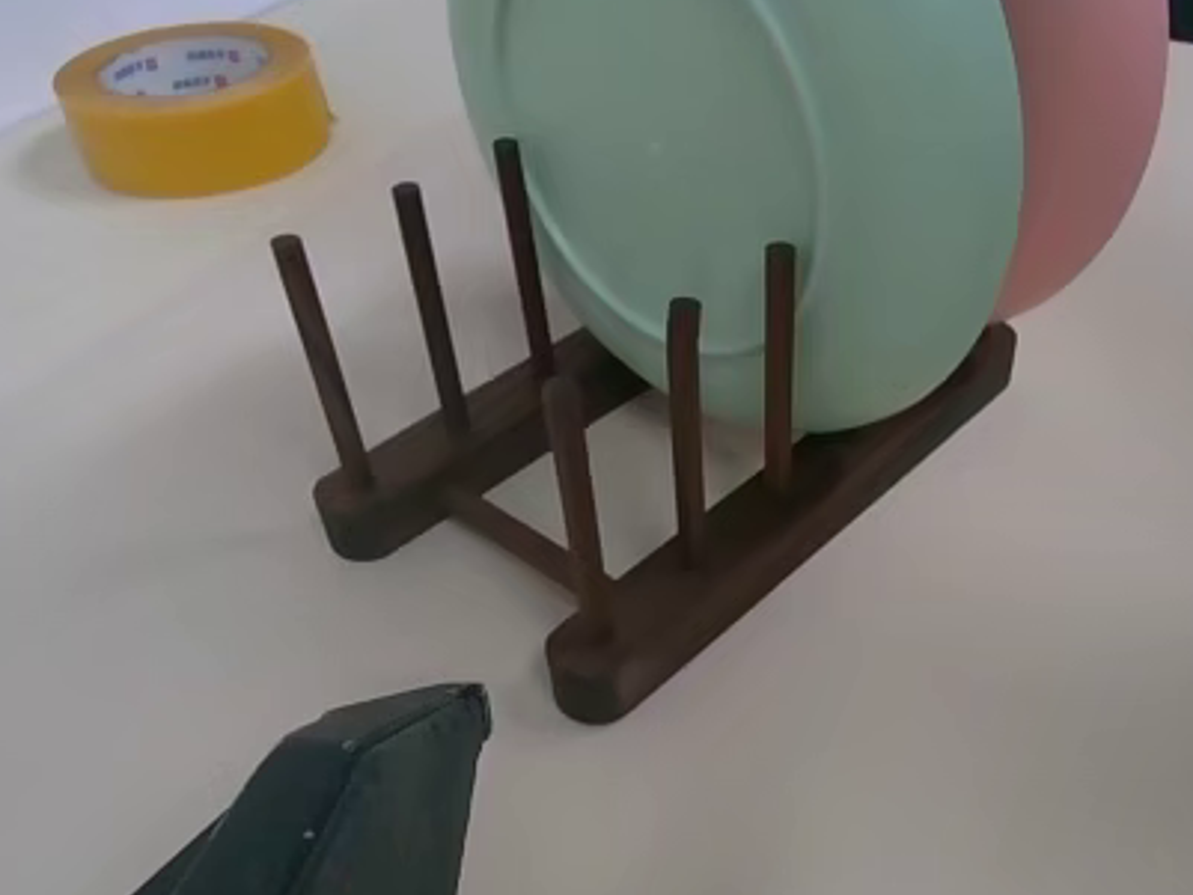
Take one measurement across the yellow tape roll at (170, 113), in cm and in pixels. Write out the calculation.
Real size ≈ 9.9 cm
Endpoints: (74, 131), (322, 86)
Size in pixels = √((322 - 74)² + (131 - 86)²) = 252 px
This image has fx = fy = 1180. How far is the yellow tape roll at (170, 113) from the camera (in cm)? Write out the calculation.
Distance = focal length × real size / size in pixels = 1180 × 9.9 / 252 = 46.4 cm
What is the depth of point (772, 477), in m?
0.310
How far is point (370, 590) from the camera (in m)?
0.315
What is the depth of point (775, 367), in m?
0.288
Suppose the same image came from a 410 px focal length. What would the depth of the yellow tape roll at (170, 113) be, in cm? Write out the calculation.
Distance = focal length × real size / size in pixels = 410 × 9.9 / 252 = 16.1 cm
